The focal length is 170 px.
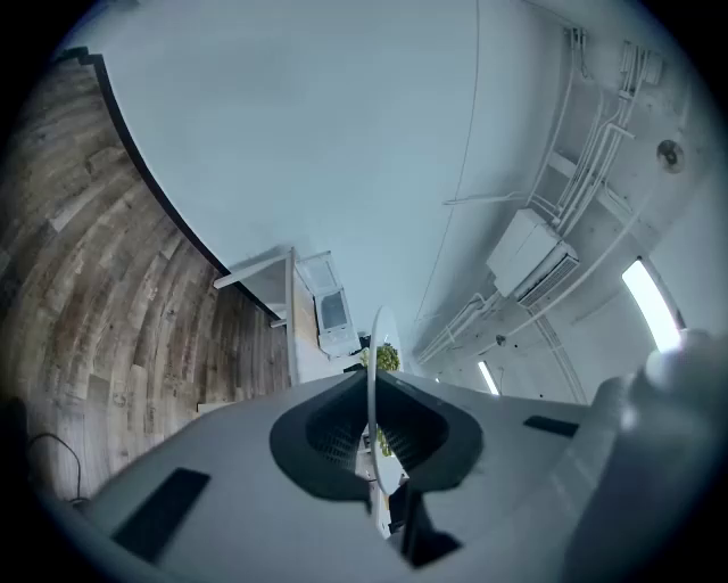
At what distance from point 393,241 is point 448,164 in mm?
776

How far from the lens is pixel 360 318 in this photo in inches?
101.45

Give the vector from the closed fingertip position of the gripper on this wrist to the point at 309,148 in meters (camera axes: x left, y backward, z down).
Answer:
(0.321, -0.652, -0.835)

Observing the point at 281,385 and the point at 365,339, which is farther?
the point at 365,339

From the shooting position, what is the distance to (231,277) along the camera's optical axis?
3.620ft

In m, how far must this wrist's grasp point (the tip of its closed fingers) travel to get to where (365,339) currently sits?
3.05

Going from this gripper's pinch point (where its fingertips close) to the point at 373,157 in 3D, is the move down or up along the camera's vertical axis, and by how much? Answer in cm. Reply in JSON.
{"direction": "up", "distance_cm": 85.9}

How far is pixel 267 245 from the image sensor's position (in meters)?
1.18

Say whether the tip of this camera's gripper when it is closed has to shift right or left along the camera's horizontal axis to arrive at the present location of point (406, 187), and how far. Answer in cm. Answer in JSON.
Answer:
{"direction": "right", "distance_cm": 27.7}

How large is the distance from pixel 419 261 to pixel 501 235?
3.980 ft

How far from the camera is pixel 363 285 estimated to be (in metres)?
1.92

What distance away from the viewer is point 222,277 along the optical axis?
1211 millimetres

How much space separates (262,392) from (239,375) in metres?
0.32

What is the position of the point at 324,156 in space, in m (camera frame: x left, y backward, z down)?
(0.240, -0.821, -0.764)

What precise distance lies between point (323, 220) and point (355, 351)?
3.426 feet

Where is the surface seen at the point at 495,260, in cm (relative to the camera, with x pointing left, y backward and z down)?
(-156.0, -178.1, -36.1)

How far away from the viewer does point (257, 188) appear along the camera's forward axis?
33.15 inches

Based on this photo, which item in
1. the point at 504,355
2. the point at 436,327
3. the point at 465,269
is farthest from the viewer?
the point at 436,327

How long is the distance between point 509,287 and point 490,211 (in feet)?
2.98

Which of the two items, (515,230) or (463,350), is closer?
(515,230)

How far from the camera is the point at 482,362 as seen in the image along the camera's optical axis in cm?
245.7

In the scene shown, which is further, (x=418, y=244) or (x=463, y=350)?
(x=463, y=350)

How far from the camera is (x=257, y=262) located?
1265 millimetres

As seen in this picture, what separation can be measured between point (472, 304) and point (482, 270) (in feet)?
1.89

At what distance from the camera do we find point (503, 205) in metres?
1.43

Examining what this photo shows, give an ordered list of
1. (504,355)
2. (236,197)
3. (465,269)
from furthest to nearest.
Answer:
(504,355)
(465,269)
(236,197)

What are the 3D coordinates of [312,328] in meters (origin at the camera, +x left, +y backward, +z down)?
(0.352, -1.063, 0.250)
